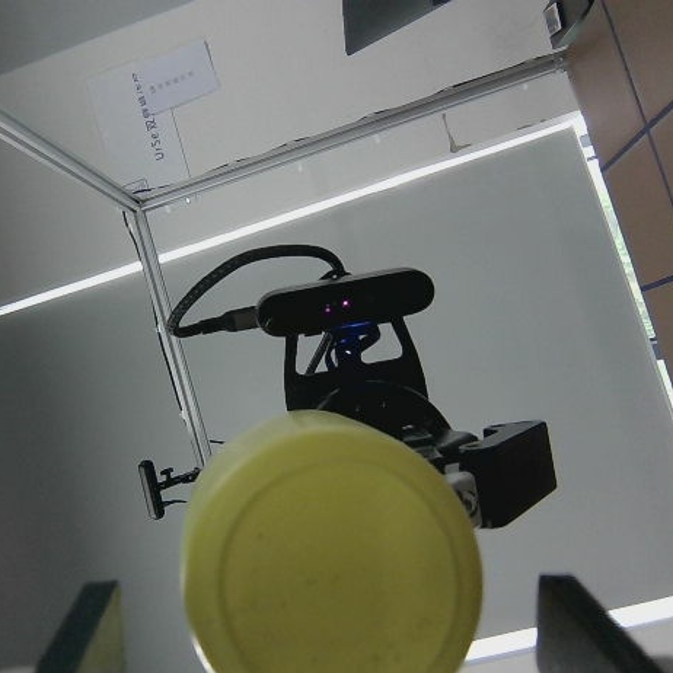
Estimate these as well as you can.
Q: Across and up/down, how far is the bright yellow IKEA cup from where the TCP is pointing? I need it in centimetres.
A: right by 0.1 centimetres / up by 0.6 centimetres
